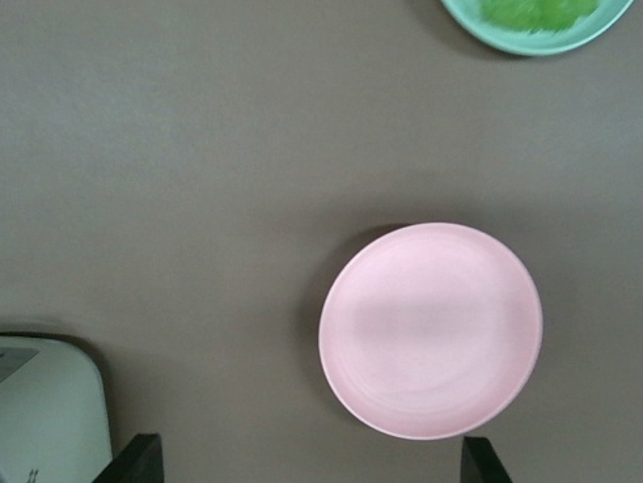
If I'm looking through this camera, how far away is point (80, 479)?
Roughly 14.5 in from the viewpoint.

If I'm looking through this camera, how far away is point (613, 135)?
Roughly 17.6 in from the viewpoint.

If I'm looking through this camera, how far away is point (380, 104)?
Roughly 16.6 in from the viewpoint.

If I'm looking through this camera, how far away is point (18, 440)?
Roughly 11.9 in from the viewpoint.

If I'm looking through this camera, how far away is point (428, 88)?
Roughly 16.7 in from the viewpoint.

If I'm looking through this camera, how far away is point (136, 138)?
Roughly 16.0 in from the viewpoint.

